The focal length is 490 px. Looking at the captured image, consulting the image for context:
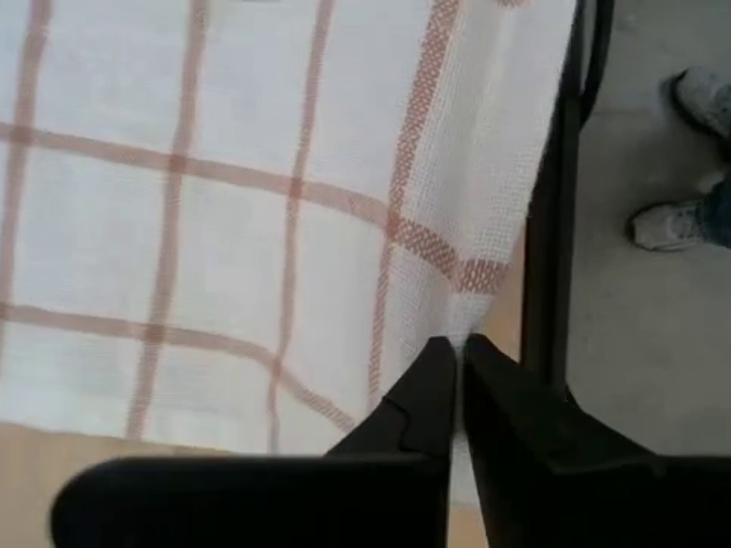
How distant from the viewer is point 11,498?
211 millimetres

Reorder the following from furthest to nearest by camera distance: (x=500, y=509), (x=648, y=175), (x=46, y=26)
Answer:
(x=648, y=175) > (x=46, y=26) > (x=500, y=509)

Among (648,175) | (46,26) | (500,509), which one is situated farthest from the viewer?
(648,175)

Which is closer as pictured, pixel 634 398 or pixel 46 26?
pixel 46 26

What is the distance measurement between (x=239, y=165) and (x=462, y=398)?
13.0cm

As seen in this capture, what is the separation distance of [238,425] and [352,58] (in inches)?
5.65

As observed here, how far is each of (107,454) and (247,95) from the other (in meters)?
0.15

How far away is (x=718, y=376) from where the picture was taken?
86.9 cm

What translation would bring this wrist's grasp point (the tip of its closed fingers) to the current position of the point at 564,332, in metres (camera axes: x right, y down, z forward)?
(0.064, 0.005, 0.097)

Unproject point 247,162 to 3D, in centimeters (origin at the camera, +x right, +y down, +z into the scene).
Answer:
(-4.3, -4.1, 18.6)

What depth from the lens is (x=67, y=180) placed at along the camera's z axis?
0.19 meters

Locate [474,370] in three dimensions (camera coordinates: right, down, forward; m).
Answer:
(0.020, 0.017, 0.086)

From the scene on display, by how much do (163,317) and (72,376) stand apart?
43mm

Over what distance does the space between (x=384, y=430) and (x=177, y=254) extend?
15.1 centimetres

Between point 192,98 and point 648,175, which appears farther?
point 648,175

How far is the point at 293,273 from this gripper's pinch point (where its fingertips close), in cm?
9.3

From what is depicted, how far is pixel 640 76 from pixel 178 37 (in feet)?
2.89

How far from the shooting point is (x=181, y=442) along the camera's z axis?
0.20m

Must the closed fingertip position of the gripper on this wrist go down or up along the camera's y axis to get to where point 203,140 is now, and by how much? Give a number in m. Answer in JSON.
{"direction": "up", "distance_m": 0.069}

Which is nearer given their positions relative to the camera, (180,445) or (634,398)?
(180,445)

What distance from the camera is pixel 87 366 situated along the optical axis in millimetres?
201

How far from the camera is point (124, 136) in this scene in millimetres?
189

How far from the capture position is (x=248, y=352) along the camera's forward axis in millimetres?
195

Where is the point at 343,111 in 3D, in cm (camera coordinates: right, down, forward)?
(-0.7, -5.6, 17.2)

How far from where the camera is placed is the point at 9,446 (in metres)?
0.21

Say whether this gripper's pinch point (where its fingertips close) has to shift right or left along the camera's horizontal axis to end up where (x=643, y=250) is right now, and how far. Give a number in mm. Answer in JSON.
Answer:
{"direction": "right", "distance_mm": 480}

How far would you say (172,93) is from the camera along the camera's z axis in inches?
7.31
